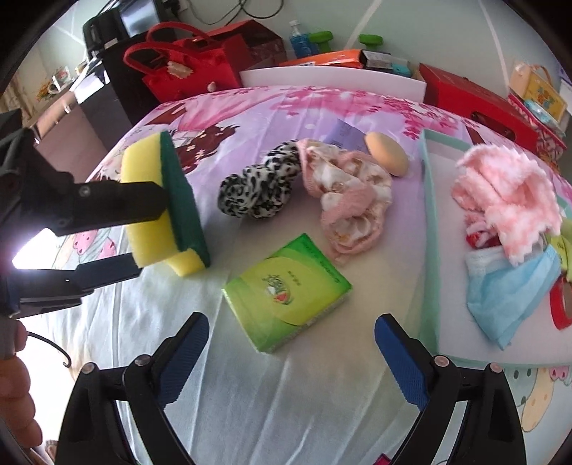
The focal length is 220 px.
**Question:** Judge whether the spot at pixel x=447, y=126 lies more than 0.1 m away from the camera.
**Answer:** Yes.

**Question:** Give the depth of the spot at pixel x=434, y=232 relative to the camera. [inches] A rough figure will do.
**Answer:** 5 in.

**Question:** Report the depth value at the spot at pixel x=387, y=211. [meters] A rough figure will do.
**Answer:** 0.17 m.

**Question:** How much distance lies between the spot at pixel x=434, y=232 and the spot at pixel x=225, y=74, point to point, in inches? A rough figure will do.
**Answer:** 21 in.

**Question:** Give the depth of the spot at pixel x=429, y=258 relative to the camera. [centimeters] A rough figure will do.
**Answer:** 13 cm.

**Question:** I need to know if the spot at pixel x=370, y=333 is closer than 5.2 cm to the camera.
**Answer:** No.

